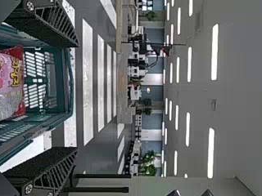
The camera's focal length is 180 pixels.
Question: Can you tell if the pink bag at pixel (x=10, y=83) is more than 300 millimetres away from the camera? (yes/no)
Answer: Yes

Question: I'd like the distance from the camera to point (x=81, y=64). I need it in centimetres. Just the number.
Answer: 305.8

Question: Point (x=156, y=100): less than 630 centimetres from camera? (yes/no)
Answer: No

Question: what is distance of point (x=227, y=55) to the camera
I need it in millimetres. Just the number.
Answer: 3354

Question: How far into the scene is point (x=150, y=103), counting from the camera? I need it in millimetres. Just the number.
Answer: 13934

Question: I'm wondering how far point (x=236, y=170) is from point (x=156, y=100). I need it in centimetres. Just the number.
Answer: 1113.7

